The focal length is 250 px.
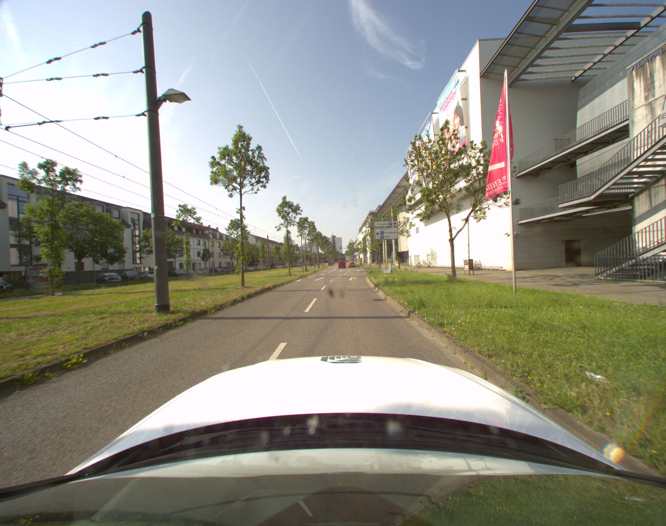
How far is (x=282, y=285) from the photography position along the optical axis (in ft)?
56.3

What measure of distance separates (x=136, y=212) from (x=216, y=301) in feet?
165

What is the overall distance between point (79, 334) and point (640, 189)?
22.0m

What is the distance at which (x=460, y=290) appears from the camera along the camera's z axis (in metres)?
8.35

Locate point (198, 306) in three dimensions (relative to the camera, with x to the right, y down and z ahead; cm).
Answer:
(-433, 137, 775)

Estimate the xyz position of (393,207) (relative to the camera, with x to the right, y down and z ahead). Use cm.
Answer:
(597, -567, 2658)

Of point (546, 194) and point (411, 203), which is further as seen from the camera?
point (546, 194)

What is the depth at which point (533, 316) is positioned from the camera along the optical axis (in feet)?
17.2

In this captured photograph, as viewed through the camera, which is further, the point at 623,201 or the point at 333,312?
the point at 623,201

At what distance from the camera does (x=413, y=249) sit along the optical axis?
167ft

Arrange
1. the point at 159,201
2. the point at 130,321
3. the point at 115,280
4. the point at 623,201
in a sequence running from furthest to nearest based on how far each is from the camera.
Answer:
the point at 115,280, the point at 623,201, the point at 159,201, the point at 130,321

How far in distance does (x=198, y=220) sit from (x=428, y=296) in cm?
2741

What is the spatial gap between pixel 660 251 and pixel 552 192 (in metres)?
13.4

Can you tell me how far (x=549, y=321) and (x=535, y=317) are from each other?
0.26 metres

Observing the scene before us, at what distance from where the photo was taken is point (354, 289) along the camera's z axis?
14114 millimetres

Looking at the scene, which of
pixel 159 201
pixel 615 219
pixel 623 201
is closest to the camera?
pixel 159 201

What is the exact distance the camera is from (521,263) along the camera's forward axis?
2150 centimetres

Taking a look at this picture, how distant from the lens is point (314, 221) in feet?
127

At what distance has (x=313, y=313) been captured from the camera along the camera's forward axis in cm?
755

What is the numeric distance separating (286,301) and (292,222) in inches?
750

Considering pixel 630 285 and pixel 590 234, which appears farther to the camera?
pixel 590 234

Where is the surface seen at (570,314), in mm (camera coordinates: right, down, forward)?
(4881, 1087, 5219)

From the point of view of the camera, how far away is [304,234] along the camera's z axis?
129 ft
